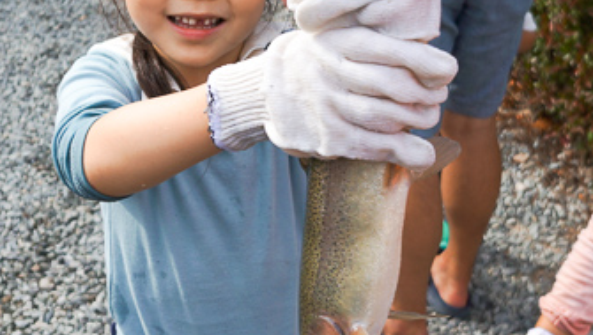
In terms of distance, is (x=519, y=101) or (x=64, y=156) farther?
(x=519, y=101)

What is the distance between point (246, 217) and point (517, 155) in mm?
3038

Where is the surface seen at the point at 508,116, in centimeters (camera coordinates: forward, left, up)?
(455, -118, 29)

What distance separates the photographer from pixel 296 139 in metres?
1.15

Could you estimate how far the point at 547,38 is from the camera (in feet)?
13.4

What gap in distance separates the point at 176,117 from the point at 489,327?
7.64 feet

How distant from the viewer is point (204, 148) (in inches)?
48.8

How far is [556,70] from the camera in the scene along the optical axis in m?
4.06

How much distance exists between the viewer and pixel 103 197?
4.41 feet

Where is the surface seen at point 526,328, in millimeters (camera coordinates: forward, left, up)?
(3221, -888, -617)

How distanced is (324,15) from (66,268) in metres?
2.70

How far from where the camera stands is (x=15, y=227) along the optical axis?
3.72 meters

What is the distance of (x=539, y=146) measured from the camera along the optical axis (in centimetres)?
431

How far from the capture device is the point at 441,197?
294 cm

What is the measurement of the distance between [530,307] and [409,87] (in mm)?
2450

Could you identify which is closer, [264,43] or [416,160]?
[416,160]

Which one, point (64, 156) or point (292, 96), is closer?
point (292, 96)

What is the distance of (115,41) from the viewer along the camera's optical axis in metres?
1.56

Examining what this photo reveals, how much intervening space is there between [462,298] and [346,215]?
216cm

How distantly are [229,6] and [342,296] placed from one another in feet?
1.65

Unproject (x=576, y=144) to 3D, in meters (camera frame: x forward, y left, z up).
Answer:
(4.07, -1.39, 0.12)

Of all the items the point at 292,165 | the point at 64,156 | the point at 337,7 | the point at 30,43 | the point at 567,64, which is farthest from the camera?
the point at 30,43

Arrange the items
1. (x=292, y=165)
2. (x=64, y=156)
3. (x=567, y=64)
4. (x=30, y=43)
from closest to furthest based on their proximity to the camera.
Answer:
(x=64, y=156), (x=292, y=165), (x=567, y=64), (x=30, y=43)
